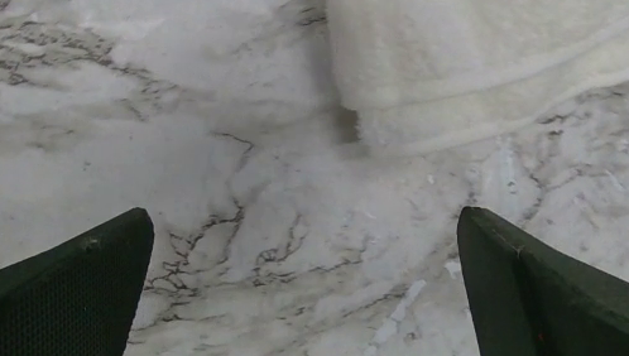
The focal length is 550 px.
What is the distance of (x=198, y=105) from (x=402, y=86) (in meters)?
0.077

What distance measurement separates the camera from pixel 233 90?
0.211m

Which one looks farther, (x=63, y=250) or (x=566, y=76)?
(x=566, y=76)

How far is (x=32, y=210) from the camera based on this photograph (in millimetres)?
206

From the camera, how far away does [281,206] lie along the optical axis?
0.226 meters

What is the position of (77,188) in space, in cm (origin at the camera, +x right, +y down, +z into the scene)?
(-8.9, 0.4, 20.8)

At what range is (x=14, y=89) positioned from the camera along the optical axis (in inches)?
7.68

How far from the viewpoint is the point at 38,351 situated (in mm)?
92

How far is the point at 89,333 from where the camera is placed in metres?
0.112

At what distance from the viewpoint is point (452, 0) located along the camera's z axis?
19.8cm

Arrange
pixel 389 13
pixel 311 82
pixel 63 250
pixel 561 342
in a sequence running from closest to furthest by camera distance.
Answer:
pixel 561 342
pixel 63 250
pixel 389 13
pixel 311 82

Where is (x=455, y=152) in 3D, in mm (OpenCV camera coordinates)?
(62, -11, 237)

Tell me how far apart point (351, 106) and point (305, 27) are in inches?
1.45

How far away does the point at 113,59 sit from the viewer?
200 mm

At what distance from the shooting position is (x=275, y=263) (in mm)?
231

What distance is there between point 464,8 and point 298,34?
6.3 centimetres

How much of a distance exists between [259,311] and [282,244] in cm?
3.1

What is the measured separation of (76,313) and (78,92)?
118 millimetres

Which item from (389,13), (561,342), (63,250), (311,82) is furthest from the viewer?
(311,82)

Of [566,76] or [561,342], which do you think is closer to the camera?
[561,342]

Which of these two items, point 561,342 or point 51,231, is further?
point 51,231

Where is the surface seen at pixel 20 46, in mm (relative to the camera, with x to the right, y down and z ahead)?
(-103, -47, 192)

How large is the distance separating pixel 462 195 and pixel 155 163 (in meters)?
0.131
